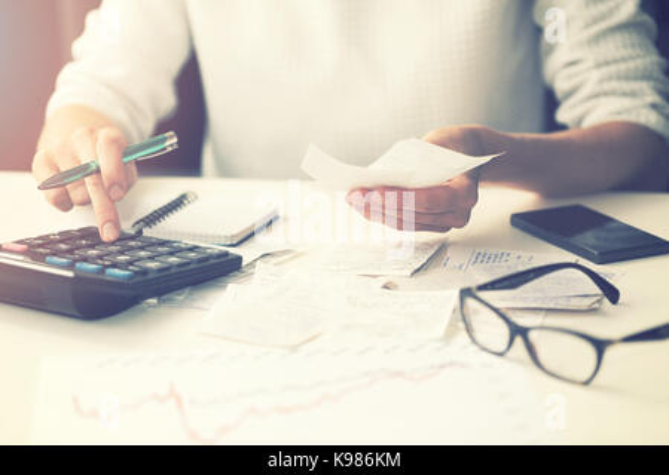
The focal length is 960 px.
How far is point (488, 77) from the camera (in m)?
1.179
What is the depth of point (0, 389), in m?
0.623
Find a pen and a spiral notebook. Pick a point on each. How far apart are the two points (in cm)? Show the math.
Pen: pixel (128, 158), depth: about 89.0 cm
Spiral notebook: pixel (204, 220), depth: about 89.0 cm
Difference across the image: about 9.2 cm
Depth difference = 89.0 - 89.0 = 0.0 cm
Total distance = sqrt(difference across the image^2 + depth difference^2) = sqrt(9.2^2 + 0.0^2) = 9.2 cm
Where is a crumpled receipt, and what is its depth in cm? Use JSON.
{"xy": [393, 166], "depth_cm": 78.9}
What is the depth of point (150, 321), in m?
0.697
